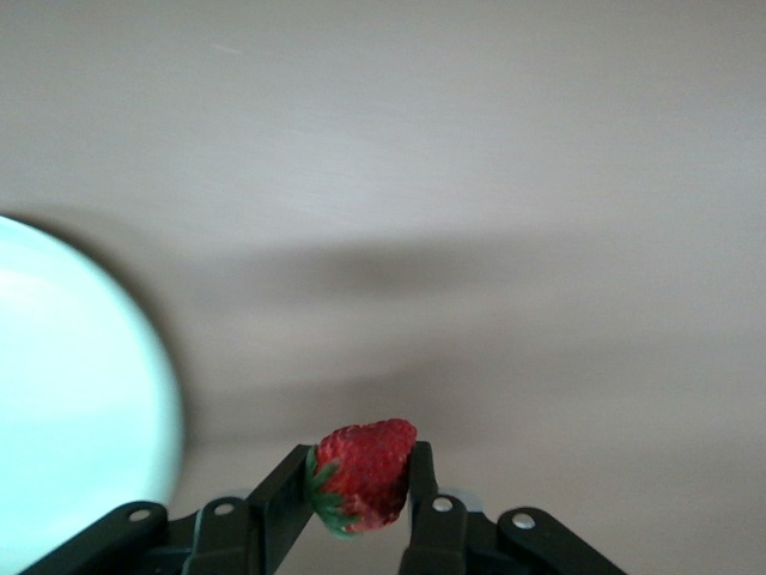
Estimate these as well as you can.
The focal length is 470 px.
Give your best guess for how wide the strawberry located at (363, 473) is.
[A] 5.2 centimeters
[B] 3.0 centimeters
Answer: [B]
